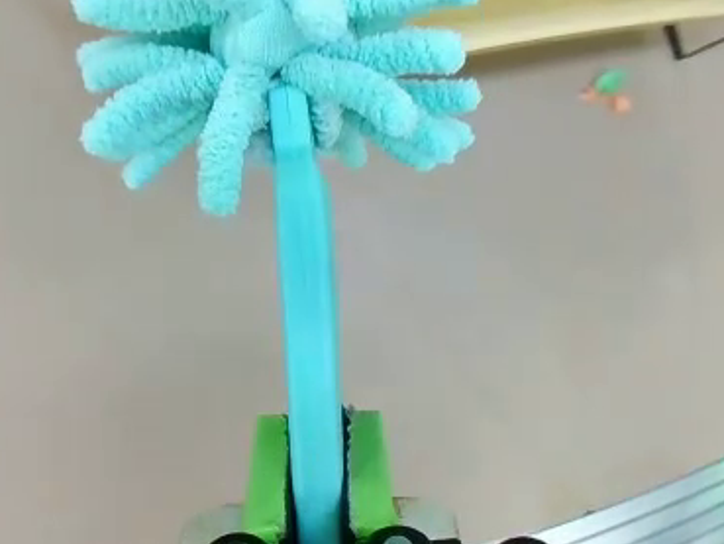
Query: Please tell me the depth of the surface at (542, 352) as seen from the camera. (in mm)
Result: 593
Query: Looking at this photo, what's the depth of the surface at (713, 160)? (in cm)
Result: 61.4
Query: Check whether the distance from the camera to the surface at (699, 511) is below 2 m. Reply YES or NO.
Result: YES
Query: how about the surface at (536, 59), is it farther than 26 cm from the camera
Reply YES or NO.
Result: YES
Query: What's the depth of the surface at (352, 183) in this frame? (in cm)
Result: 56.4
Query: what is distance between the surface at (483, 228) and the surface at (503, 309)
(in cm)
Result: 6.9
